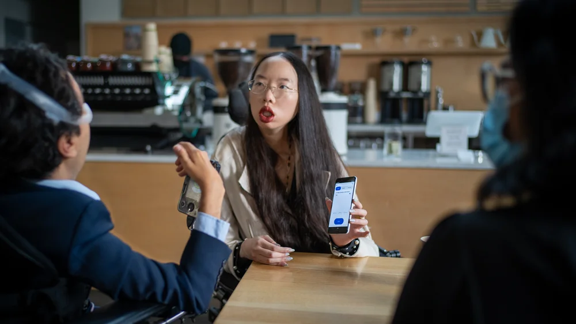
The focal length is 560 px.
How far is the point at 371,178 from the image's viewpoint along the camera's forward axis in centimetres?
299

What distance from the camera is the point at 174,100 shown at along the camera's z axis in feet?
10.9

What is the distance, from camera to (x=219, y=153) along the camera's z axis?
1928 millimetres

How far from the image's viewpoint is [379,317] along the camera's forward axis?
3.91 ft

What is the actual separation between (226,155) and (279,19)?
15.8 ft

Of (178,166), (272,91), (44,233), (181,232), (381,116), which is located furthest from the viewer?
(381,116)

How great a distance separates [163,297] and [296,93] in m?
0.96

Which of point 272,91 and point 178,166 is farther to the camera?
point 272,91

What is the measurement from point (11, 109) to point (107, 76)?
2.36 metres

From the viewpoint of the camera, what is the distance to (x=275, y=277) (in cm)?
146

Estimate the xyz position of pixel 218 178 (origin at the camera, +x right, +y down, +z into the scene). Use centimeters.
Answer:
(-15, 4, 123)

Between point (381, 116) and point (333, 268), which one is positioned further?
point (381, 116)

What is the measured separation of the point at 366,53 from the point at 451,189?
3.72m

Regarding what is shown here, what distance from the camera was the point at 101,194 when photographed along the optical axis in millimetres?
3180

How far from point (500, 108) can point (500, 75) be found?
0.16ft

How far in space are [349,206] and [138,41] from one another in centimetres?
580

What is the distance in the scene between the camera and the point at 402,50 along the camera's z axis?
20.4 ft

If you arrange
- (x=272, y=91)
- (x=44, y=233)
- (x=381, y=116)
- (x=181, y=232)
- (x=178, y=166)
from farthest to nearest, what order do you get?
(x=381, y=116) > (x=181, y=232) > (x=272, y=91) > (x=178, y=166) > (x=44, y=233)

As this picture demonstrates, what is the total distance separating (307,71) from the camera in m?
1.94

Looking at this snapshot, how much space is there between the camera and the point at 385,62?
620 cm

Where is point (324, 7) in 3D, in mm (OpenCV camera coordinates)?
(418, -1789, 6461)

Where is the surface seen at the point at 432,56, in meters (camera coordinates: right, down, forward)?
(1.66, -1.21, 6.39)

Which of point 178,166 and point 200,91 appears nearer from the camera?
point 178,166
